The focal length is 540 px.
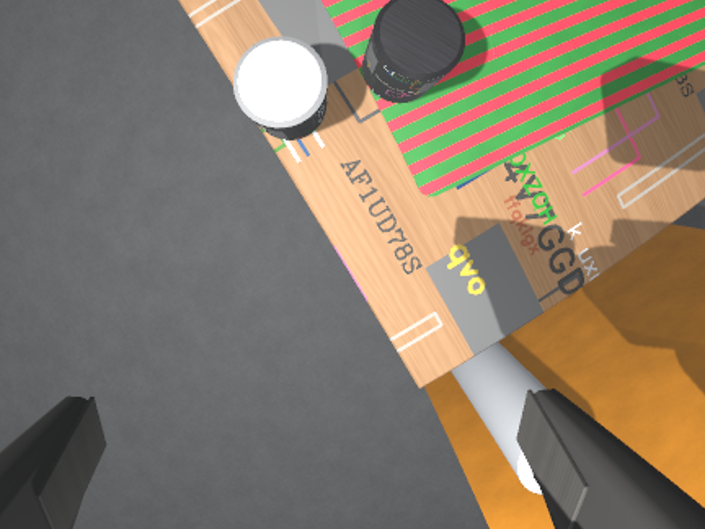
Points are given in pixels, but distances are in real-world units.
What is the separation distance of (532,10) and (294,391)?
37.76 inches

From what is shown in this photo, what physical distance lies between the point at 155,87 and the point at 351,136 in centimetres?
78.6

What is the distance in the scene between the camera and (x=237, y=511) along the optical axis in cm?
124.7

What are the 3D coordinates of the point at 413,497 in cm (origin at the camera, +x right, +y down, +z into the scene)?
(16.1, 57.9, 126.3)

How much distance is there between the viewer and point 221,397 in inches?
47.14

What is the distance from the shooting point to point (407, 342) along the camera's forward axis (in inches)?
20.21

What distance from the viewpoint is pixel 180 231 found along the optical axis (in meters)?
1.135

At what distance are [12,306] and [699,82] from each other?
1.410 metres

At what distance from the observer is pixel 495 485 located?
0.604 metres

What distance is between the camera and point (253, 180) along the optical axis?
112.7cm

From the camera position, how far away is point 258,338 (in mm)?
1180

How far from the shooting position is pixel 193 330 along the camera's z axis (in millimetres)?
1170

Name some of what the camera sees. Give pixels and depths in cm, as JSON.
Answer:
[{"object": "can", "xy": [283, 87], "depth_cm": 35.4}]

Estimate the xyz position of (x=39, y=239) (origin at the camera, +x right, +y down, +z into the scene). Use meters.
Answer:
(-0.730, -0.061, 1.118)
